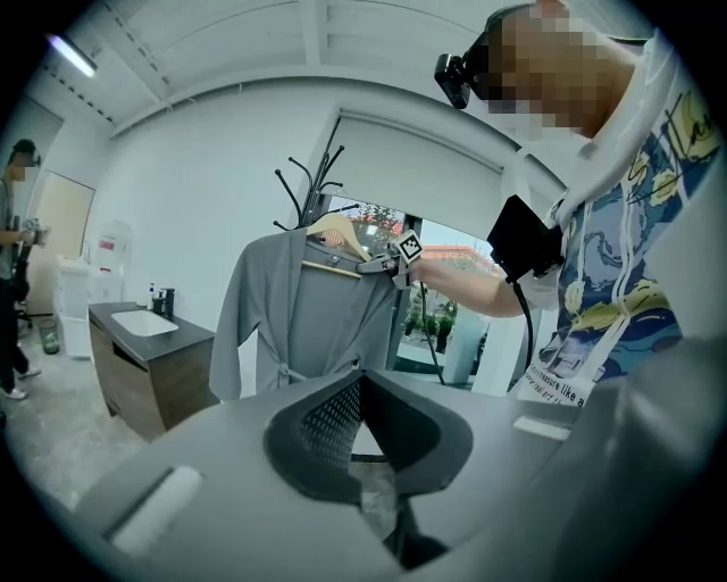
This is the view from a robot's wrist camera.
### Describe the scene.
A person wearing a head-mounted camera and a colorful patterned top reaches toward a grey robe on a wooden hanger. Behind it are a black coat rack and a window with a blind, with a sink cabinet to the left. Another person stands at the far left of the white-walled room.

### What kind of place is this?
an indoor room with white walls

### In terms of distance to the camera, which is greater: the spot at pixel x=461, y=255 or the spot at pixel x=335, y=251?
the spot at pixel x=461, y=255

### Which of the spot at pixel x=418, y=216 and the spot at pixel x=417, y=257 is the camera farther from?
the spot at pixel x=418, y=216

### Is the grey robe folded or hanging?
hanging on a hanger

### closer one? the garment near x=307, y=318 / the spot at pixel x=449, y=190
the garment near x=307, y=318

